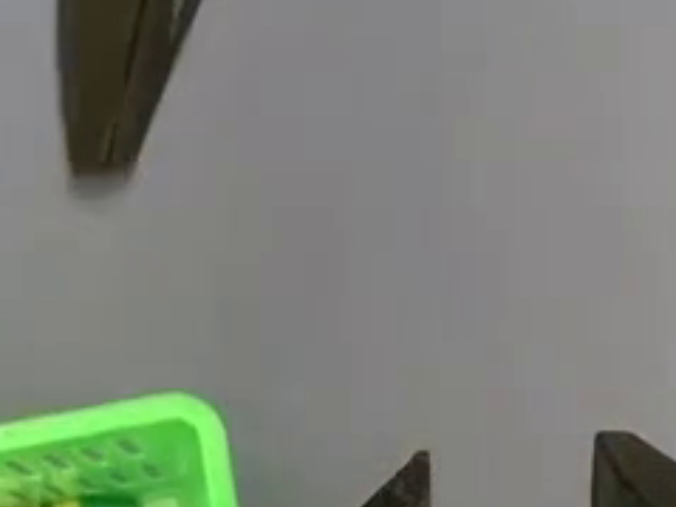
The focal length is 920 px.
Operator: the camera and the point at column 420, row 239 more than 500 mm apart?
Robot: No.
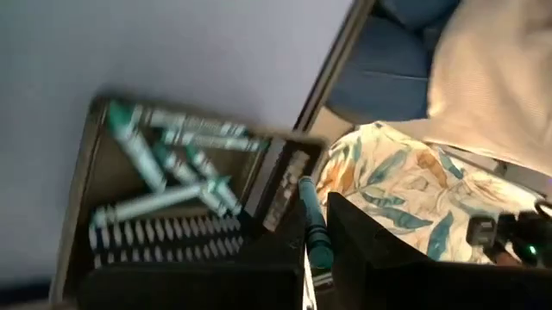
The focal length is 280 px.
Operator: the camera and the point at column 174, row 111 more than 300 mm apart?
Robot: No.
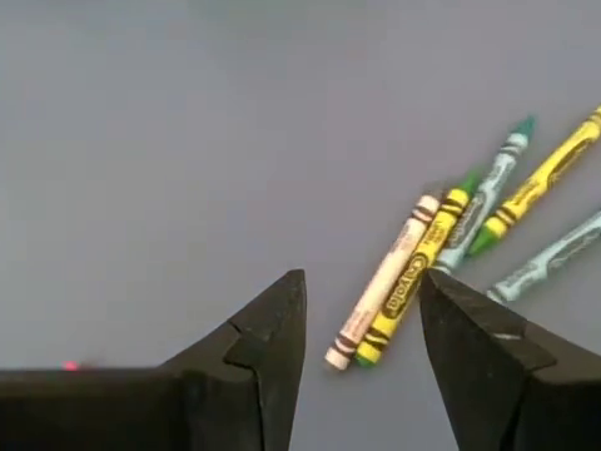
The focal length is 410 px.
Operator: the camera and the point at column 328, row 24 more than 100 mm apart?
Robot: Yes.
